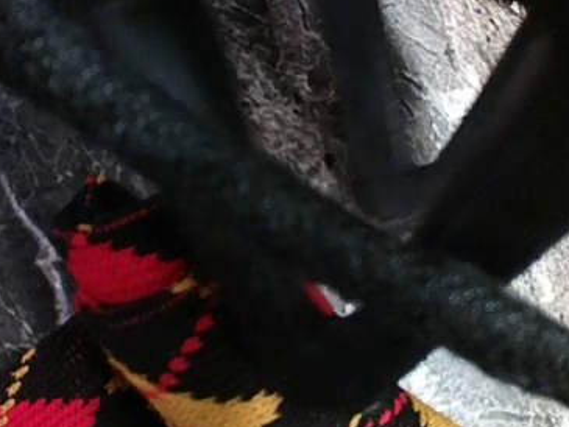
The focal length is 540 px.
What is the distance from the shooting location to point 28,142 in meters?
0.103

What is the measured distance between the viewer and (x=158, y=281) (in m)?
0.077

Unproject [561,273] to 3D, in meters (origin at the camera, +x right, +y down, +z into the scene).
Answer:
(0.075, 0.017, 0.132)

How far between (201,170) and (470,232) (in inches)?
1.06

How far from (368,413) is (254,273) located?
0.039 meters

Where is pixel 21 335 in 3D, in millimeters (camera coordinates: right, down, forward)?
(-53, 25, 98)

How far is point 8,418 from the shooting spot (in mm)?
82

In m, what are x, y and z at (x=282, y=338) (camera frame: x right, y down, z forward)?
(0.000, 0.018, 0.074)

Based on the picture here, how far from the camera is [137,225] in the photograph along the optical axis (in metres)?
0.076

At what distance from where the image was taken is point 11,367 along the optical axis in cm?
9.1

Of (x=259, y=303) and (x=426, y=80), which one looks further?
(x=426, y=80)

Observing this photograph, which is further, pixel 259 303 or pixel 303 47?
pixel 303 47

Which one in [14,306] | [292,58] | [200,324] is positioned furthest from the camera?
[292,58]

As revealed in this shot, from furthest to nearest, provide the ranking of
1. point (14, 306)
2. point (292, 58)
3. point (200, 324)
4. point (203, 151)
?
1. point (292, 58)
2. point (14, 306)
3. point (200, 324)
4. point (203, 151)

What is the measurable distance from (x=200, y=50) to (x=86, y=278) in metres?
0.041

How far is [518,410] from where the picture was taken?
0.123 meters

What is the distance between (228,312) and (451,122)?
0.268 ft

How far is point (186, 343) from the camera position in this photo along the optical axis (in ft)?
0.252

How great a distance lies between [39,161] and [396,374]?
3.17 inches

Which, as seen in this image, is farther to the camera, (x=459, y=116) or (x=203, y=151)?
(x=459, y=116)

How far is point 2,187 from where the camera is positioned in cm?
10.0

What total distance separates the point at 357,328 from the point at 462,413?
0.070 metres

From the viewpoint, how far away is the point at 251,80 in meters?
0.117
